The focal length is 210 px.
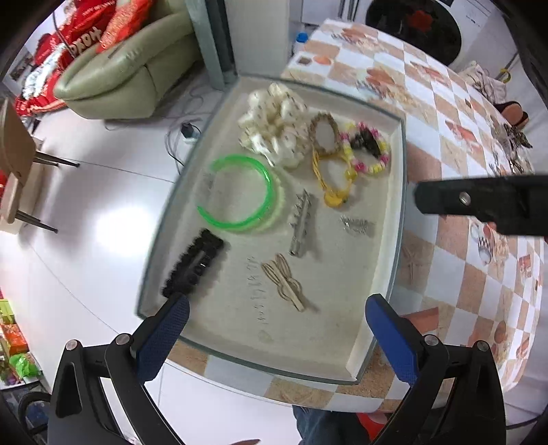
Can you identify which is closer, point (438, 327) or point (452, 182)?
point (452, 182)

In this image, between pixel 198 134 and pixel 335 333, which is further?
pixel 198 134

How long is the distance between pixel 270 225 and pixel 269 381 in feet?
0.511

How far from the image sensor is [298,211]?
0.199 metres

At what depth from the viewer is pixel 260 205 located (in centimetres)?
20.2

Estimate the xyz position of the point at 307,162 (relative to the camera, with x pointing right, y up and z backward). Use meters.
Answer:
(0.033, 0.075, -0.212)

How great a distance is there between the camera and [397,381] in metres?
0.168

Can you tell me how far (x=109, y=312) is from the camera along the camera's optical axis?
0.714 metres

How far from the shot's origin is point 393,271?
0.165m

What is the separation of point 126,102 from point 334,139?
947 mm

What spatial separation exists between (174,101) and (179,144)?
1.120 feet

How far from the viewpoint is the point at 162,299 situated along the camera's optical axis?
0.183 meters

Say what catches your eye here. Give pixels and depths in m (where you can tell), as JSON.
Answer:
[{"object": "glass-rimmed tray", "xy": [399, 205]}, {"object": "beige bow clip", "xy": [286, 281], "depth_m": 0.187}, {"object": "green sofa", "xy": [130, 68]}, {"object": "black fuzzy clip", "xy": [194, 264], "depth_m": 0.185}, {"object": "green bangle", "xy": [240, 192]}, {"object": "silver clip", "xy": [303, 223], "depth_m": 0.195}]

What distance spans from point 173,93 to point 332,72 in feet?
3.634

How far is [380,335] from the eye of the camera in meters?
0.085

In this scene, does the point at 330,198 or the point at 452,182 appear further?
the point at 330,198

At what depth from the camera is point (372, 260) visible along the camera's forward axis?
0.195 meters

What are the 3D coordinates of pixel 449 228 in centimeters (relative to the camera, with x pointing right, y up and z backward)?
(22.3, 0.7, -20.5)
